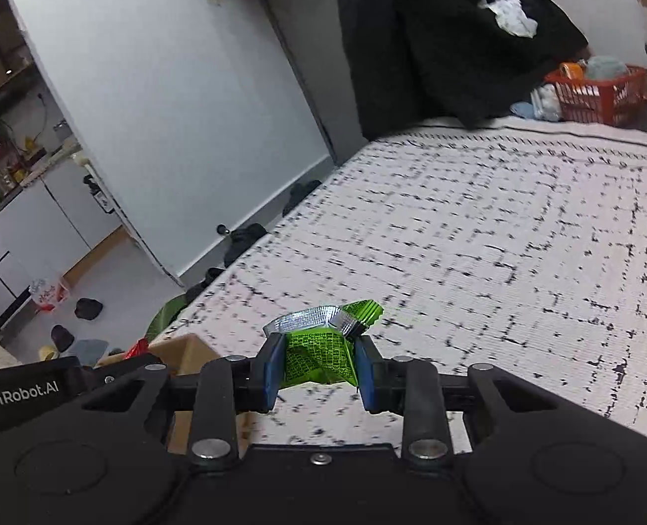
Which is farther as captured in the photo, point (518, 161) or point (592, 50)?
point (592, 50)

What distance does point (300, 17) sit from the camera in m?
1.270

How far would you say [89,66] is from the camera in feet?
3.282

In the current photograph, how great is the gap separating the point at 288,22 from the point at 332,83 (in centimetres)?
34.3

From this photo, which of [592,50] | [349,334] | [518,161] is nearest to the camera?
[349,334]

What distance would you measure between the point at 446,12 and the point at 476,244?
41.8cm

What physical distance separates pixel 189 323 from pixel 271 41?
141.8 centimetres

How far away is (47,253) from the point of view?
2.065 metres

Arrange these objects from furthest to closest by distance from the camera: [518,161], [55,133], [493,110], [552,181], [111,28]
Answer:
[55,133]
[111,28]
[493,110]
[518,161]
[552,181]

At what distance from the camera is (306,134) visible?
5.510 ft

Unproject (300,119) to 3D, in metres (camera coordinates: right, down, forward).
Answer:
(-0.105, -0.668, 1.642)

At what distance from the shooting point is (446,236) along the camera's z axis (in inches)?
15.92

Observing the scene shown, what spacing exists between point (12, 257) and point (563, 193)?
3339 millimetres

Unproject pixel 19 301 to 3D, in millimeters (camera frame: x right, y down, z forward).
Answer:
(-2553, 345, 2322)

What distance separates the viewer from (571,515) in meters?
0.034

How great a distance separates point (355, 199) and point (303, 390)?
30.6cm

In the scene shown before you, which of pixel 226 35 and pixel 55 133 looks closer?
pixel 226 35

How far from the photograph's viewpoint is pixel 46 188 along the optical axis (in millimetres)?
1952

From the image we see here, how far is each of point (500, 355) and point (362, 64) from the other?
0.537 metres

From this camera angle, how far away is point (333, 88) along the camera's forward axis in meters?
1.466

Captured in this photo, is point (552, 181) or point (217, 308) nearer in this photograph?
point (552, 181)

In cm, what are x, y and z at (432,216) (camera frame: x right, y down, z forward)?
(13.4, -5.6, 44.0)

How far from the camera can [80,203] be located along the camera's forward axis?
213.8cm
